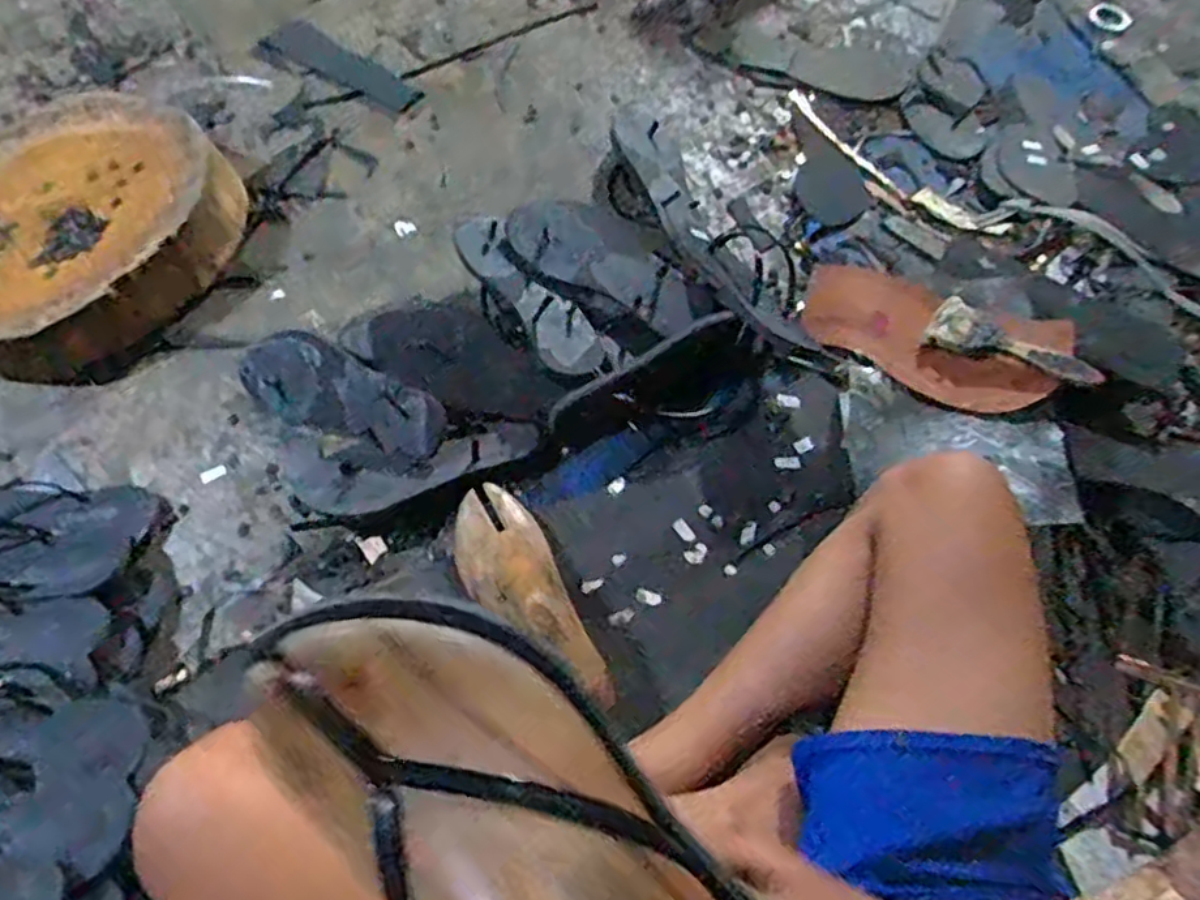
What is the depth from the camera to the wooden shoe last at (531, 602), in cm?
70.2
